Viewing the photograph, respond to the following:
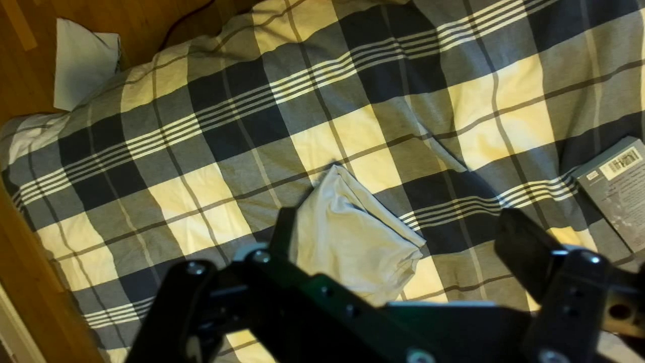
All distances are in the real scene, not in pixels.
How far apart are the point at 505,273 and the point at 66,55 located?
1513 mm

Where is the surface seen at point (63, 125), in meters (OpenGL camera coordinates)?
(-0.549, 0.121, -0.781)

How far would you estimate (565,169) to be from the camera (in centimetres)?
63.2

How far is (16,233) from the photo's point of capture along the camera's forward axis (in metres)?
0.840

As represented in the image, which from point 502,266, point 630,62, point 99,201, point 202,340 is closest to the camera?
point 202,340

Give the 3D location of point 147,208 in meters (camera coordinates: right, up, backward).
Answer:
(-0.360, -0.053, -0.754)

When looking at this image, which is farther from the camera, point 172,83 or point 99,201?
point 99,201

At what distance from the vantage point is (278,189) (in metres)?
0.707

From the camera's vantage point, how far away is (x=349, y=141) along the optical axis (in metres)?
0.664

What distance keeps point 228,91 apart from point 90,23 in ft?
3.021

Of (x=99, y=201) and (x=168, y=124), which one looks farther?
(x=99, y=201)

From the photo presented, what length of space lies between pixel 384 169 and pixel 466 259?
23.2 centimetres

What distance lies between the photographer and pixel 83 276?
813 millimetres

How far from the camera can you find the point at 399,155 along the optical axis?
2.162 feet

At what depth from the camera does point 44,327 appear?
0.907 metres

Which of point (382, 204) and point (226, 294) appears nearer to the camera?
point (226, 294)

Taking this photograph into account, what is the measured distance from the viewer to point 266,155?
69.1 cm

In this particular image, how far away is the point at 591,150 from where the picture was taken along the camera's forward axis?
2.030 feet

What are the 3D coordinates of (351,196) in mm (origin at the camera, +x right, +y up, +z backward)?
(50, -26, -683)

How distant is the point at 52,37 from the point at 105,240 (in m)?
0.935

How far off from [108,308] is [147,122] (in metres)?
0.435

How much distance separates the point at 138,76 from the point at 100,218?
304 mm

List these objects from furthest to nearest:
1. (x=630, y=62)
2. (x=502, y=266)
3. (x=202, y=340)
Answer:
(x=502, y=266) → (x=630, y=62) → (x=202, y=340)
